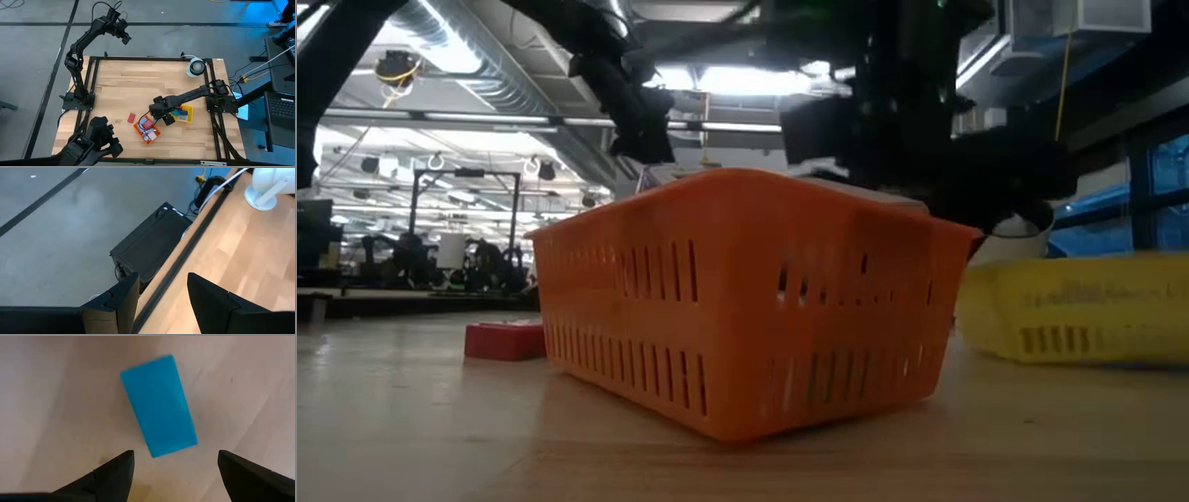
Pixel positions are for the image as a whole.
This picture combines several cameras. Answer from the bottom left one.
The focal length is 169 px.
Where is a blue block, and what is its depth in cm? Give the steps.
Location: (159, 413)
Opposite edges: (146, 363), (175, 451)
Apparent span = sqrt((175 - 146)**2 + (451 - 363)**2) = 93 px
True span ~ 6.1 cm
Depth = focal length * true span / apparent span = 169 * 6.1 / 93 = 11.1 cm
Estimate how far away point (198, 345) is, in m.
0.12
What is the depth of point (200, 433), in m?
0.13
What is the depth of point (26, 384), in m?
0.11
